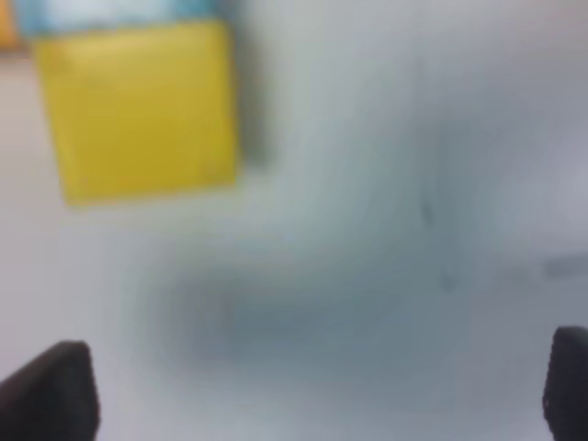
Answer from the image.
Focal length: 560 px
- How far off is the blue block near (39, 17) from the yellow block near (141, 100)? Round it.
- about 3 cm
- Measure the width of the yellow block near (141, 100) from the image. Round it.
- about 4 cm
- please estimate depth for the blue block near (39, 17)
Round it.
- about 12 cm
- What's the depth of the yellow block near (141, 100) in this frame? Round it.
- about 12 cm
